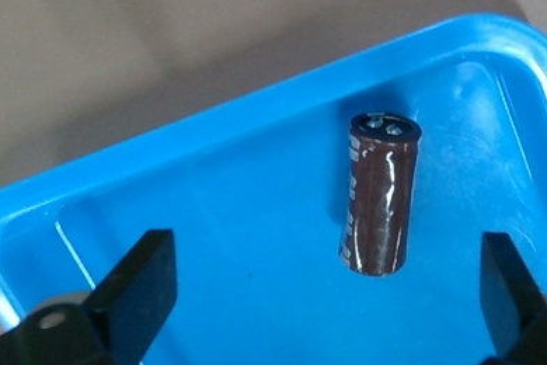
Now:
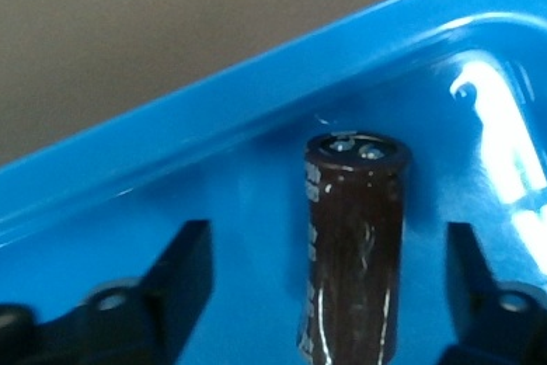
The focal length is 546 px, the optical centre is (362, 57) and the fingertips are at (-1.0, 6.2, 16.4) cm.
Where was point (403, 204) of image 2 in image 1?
[414, 164]
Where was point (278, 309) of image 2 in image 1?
[325, 228]
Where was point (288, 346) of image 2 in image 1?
[333, 253]
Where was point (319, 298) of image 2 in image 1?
[355, 224]
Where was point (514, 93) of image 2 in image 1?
[494, 89]
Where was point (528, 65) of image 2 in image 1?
[503, 73]
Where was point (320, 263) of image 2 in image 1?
[357, 201]
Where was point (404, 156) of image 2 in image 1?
[416, 132]
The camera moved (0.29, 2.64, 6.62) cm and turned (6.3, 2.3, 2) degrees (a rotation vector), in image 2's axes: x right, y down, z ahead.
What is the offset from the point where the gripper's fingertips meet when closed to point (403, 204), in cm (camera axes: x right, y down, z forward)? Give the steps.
In image 1: (414, 164)
Lens distortion: small
Without the rotation = (414, 164) rotated by (-6.3, -2.3, -2) degrees = (398, 226)
Disparity in y = 226 - 204 = 22 px
Pixels from centre = 226 - 57 = 169 px
Depth = (focal length * move down - pixels from centre * move ahead) / disparity = (546 * 2.64 - 169 * 6.62) / 22 = (1441.44 - 1118.78) / 22 = 322.66 / 22 = 14.7 cm
Right of the camera = (x - centre x) * depth / focal length = (403 - 362) * 14.7 / 546 = 1.1 cm
Down from the camera = (y - centre y) * depth / focal length = (204 - 57) * 14.7 / 546 = 4.0 cm
Offset = (right, down, depth) - fingertips = (1.1, 4.0, 14.7) - (-1.0, 6.2, 16.4) = (2.1, -2.2, -1.7) cm
Between the fingers? no
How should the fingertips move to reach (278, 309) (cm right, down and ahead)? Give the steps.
In image 1: (325, 228)
Lens distortion: small
Without the rotation = (325, 228) rotated by (-6.3, -2.3, -2) degrees = (308, 299)
Disparity in x = 308 - 278 = 30 px
Pixels from centre = 308 - 362 = -54 px
Depth = (focal length * move right - pixels from centre * move ahead) / disparity = (546 * 0.29 - (-54) * 6.62) / 30 = (158.34 - (-357.48)) / 30 = 515.82 / 30 = 17.2 cm
Right of the camera = (x - centre x) * depth / focal length = (278 - 362) * 17.2 / 546 = -2.6 cm
Down from the camera = (y - centre y) * depth / focal length = (309 - 57) * 17.2 / 546 = 7.9 cm
Offset = (right, down, depth) - fingertips = (-2.6, 7.9, 17.2) - (-1.0, 6.2, 16.4) = (-1.6, 1.7, 0.8) cm
Between the fingers? maybe
